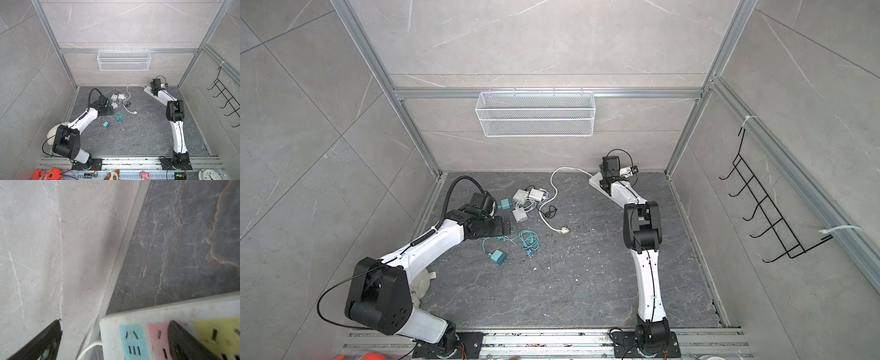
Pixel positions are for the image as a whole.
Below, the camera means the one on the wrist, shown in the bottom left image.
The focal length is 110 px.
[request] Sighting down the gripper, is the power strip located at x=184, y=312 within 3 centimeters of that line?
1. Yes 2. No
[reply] 2. No
